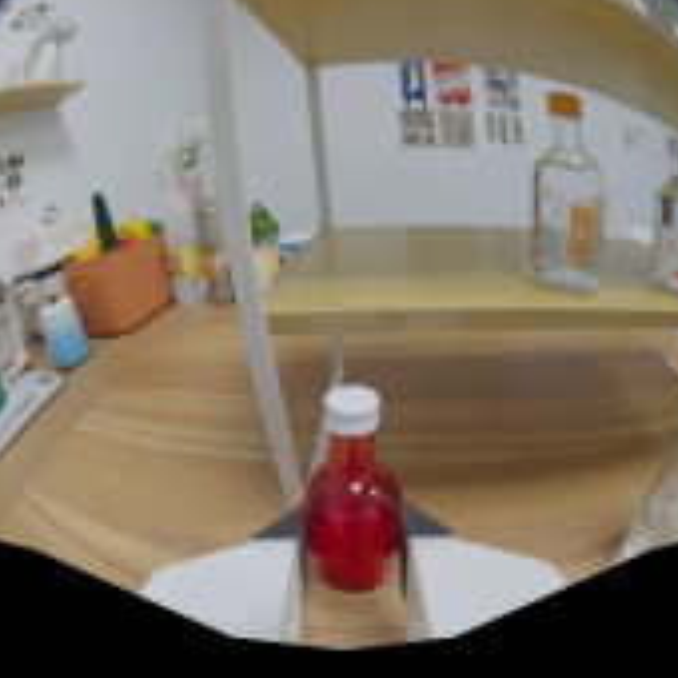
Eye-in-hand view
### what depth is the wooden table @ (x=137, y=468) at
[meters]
0.263

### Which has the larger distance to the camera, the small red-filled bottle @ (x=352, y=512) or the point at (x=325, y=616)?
point at (x=325, y=616)

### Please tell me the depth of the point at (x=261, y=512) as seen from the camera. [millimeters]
226

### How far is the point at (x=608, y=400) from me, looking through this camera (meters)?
0.282

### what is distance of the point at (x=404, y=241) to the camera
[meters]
0.244

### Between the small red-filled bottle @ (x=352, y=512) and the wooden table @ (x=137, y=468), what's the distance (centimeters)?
25.6

